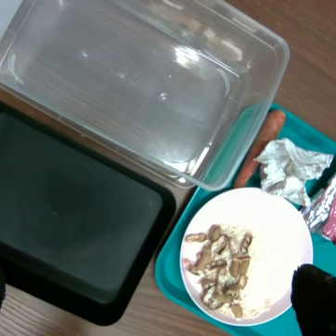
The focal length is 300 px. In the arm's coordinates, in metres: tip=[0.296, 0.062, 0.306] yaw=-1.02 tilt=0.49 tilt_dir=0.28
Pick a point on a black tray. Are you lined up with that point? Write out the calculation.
Black tray: pixel (45, 215)
Where the gripper would land: (114, 197)
Offset right in the image: about -0.089 m
Offset up in the image: about -0.022 m
Image right, in the arm's axes = (cos(yaw), sin(yaw)) = (cos(-1.02), sin(-1.02)) = (0.523, -0.852)
Image up, in the arm's axes = (-sin(yaw), cos(yaw)) = (0.852, 0.523)
Move = offset right * image right + offset up * image up = -0.089 * (0.523, -0.852) + (-0.022) * (0.852, 0.523) = (-0.065, 0.064) m
Target = tip + move = (0.296, 0.062) + (-0.065, 0.064) = (0.231, 0.126) m
Length of the move = sqrt((-0.065)^2 + 0.064^2) = 0.091 m
Lined up (within 0.02 m)? 0.091 >= 0.02, so no
